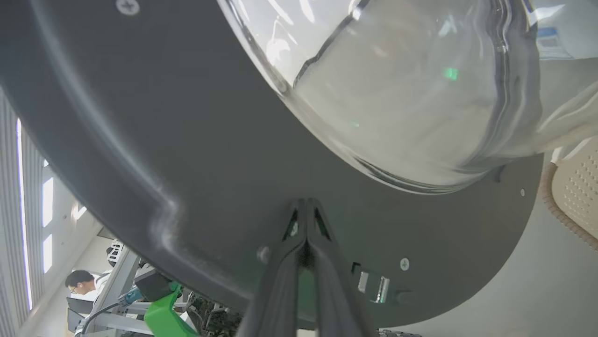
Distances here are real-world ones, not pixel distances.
straight-line distance pixel (542, 280) to pixel (551, 267) - 0.026 m
pixel (489, 308) observed depth - 0.401 m
pixel (480, 323) distance to camera - 0.400 m
est. distance pixel (480, 323) to pixel (548, 204) - 0.248 m
